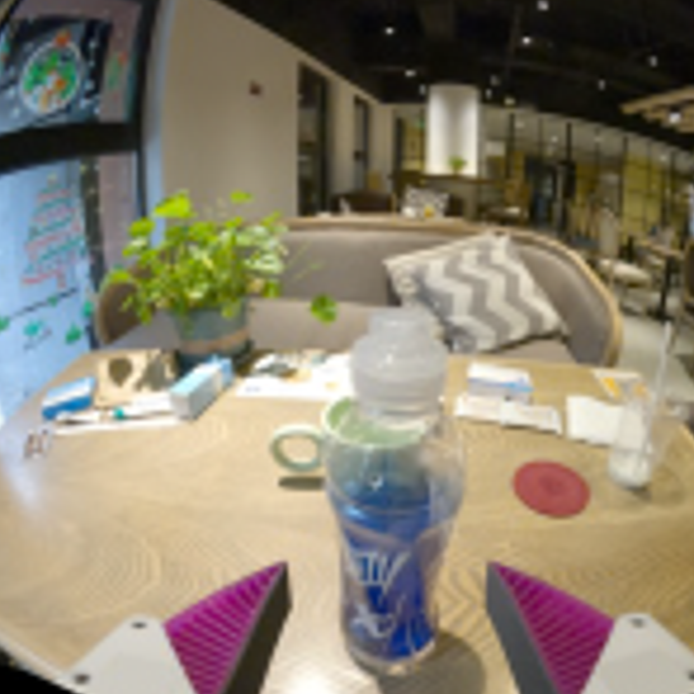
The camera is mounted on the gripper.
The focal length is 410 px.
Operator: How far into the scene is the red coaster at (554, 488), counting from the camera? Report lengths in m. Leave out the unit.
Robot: 0.390
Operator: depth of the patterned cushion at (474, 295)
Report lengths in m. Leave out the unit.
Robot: 1.294
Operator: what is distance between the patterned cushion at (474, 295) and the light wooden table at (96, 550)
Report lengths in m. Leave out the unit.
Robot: 1.236
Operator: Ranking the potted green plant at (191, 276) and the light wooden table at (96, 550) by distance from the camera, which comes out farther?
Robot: potted green plant
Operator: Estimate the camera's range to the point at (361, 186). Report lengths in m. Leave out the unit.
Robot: 5.672
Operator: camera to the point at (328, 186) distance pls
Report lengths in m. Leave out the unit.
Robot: 4.663
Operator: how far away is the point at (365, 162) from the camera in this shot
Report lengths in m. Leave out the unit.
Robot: 5.893
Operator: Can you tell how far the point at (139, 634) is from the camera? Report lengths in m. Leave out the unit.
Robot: 0.079
